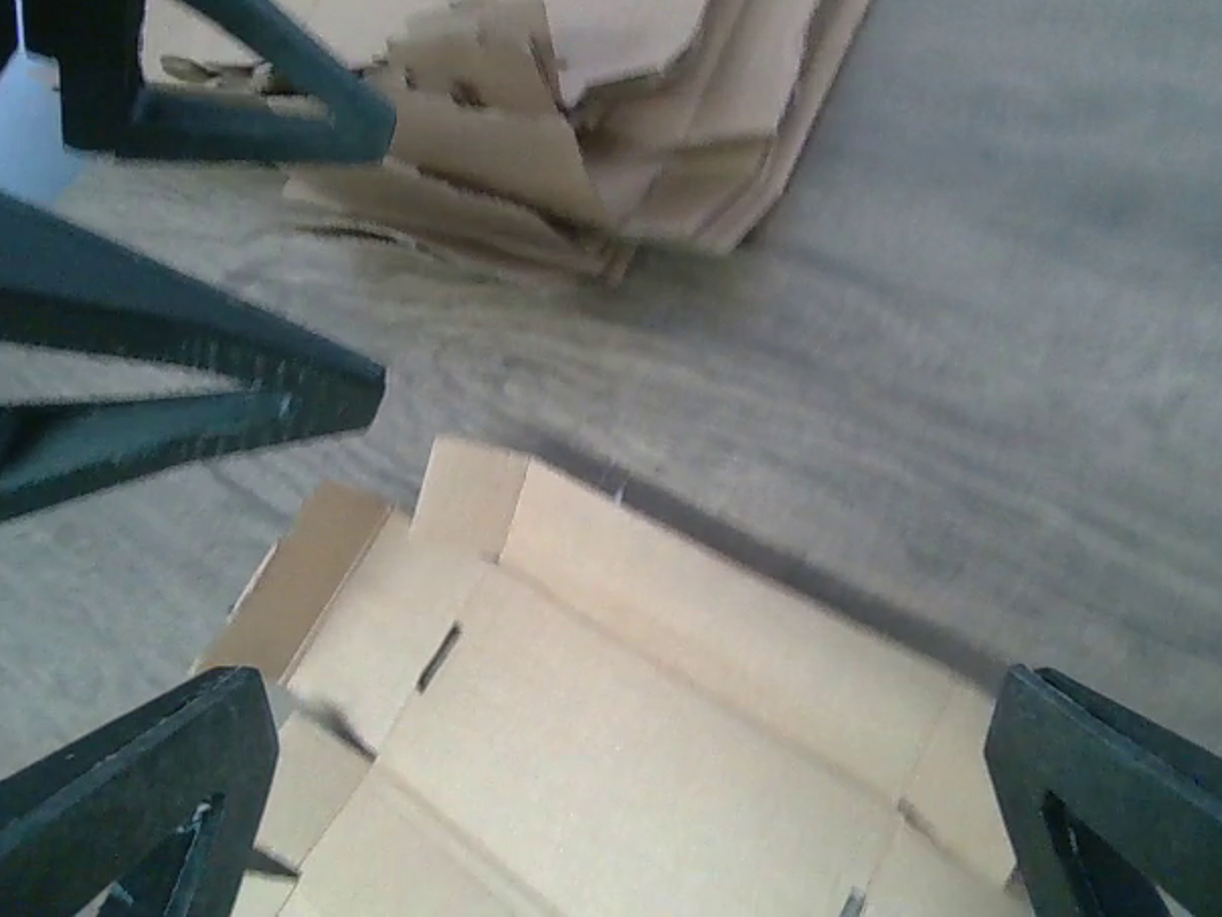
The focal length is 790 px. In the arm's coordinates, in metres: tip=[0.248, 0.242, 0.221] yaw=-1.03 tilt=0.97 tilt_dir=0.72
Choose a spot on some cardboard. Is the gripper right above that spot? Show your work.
Cardboard: pixel (563, 713)
Going straight down, the gripper lands at: (783, 813)
Offset right in the image ~ -0.081 m
Offset up in the image ~ 0.036 m
Image right, in the arm's axes = (cos(yaw), sin(yaw)) = (cos(-1.03), sin(-1.03)) = (0.515, -0.857)
Image up, in the arm's axes = (-sin(yaw), cos(yaw)) = (0.857, 0.515)
Move = offset right * image right + offset up * image up = -0.081 * (0.515, -0.857) + 0.036 * (0.857, 0.515) = (-0.011, 0.088) m
New position = tip + move = (0.248, 0.242) + (-0.011, 0.088) = (0.237, 0.330) m
Length of the move = sqrt((-0.011)**2 + 0.088**2) = 0.089 m
Lined up (within 0.02 m)? 0.089 >= 0.02, so no
